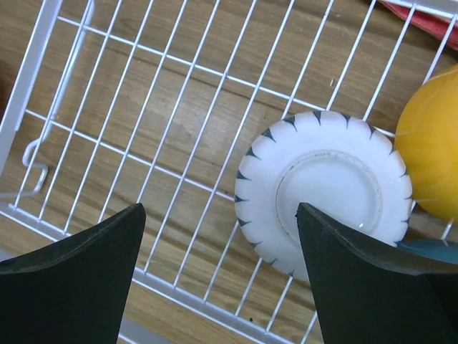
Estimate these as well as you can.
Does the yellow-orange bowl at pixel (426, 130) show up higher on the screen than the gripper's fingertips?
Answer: Yes.
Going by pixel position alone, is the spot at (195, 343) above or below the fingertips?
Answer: Below.
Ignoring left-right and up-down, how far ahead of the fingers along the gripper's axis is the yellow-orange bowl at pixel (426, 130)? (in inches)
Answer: ~1.6 inches.
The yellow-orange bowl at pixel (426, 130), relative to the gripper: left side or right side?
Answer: Right.
